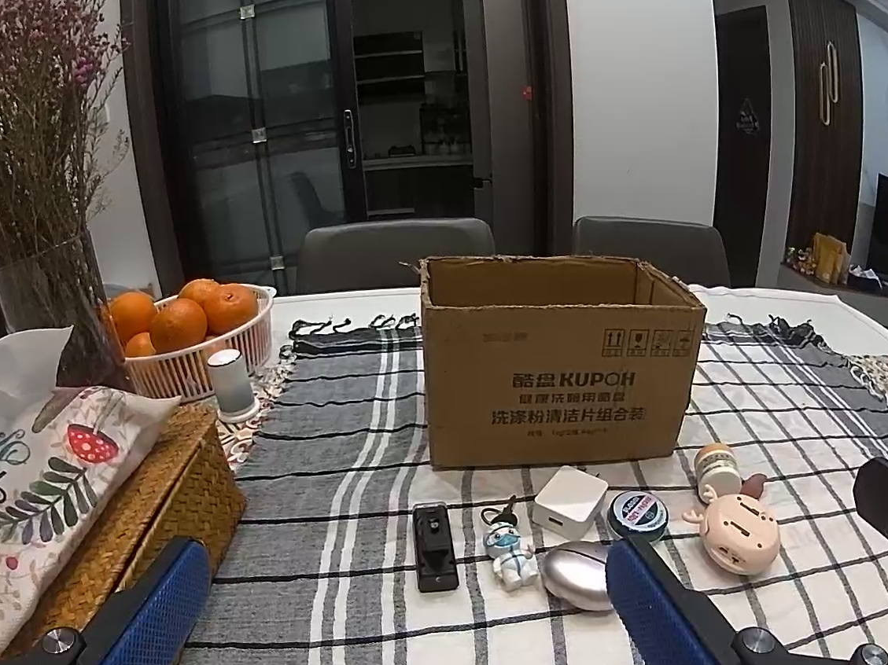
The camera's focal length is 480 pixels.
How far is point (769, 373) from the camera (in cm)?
51.7
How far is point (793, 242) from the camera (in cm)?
211.0
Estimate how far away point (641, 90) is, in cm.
124.9
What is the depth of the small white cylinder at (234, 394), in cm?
53.2
